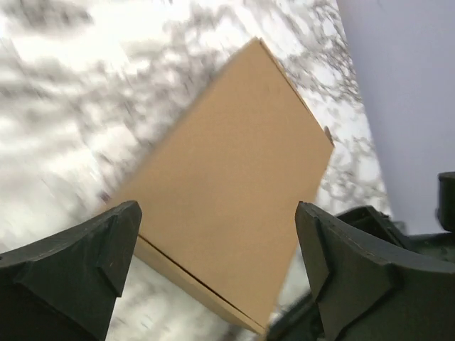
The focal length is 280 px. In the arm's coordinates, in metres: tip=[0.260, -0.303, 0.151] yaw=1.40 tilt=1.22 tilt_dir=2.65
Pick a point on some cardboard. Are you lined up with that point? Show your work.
Cardboard: pixel (218, 190)
Going straight down, the gripper lands at: (152, 217)
Error right in the image ≈ 0.059 m
Error up in the image ≈ 0.026 m
Image right, in the arm's axes = (cos(yaw), sin(yaw)) = (cos(1.40), sin(1.40)) = (0.170, 0.985)
Image up, in the arm's axes = (-sin(yaw), cos(yaw)) = (-0.985, 0.170)
Move = error right × image right + error up × image up = 0.059 × (0.170, 0.985) + 0.026 × (-0.985, 0.170) = (-0.016, 0.063) m
Target = tip + move = (0.260, -0.303) + (-0.016, 0.063) = (0.244, -0.240) m
Length of the move = √((-0.016)² + 0.063²) = 0.065 m
Lined up (within 0.02 m)? 0.065 ≥ 0.02, so no
